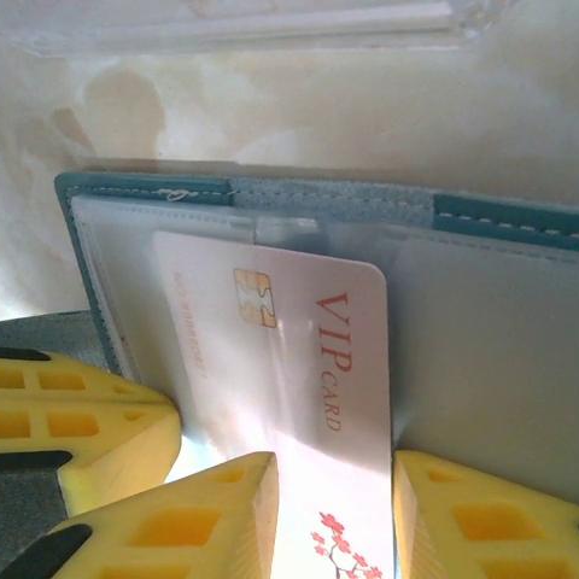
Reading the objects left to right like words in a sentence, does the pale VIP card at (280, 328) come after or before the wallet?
before
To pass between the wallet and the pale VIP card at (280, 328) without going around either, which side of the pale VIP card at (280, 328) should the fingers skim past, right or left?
right
